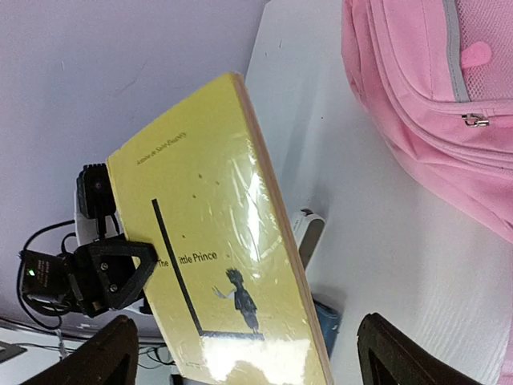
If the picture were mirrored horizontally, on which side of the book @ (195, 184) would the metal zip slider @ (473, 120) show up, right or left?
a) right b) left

b

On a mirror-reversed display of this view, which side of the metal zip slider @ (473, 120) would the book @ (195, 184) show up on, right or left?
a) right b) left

a

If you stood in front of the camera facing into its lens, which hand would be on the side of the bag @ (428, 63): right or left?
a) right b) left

b

